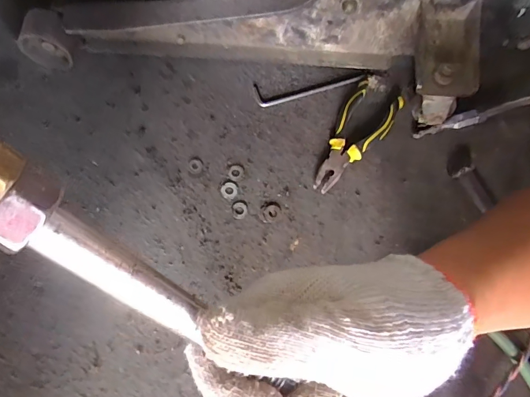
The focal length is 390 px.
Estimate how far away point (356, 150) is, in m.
0.568
